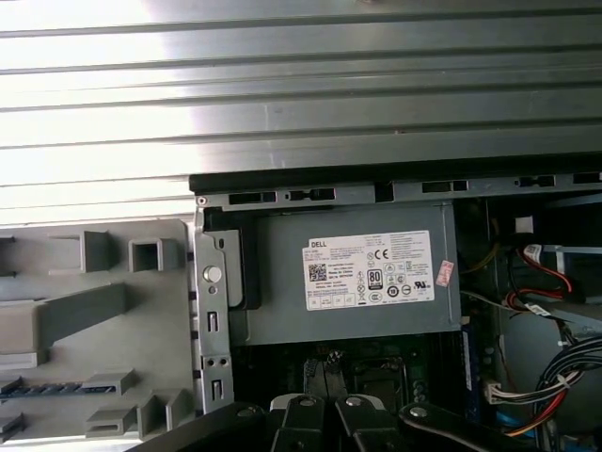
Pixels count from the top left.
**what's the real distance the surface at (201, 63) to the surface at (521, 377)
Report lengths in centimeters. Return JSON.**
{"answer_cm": 45.8}

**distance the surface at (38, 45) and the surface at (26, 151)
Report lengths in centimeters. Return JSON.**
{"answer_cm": 11.0}

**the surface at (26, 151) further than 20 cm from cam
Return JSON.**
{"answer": true}

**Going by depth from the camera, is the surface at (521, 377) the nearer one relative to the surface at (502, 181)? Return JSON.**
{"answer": false}

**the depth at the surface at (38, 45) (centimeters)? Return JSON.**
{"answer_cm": 38.1}

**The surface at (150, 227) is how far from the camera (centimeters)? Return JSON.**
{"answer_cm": 37.3}

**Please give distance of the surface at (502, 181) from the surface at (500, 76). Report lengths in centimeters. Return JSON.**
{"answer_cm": 23.6}

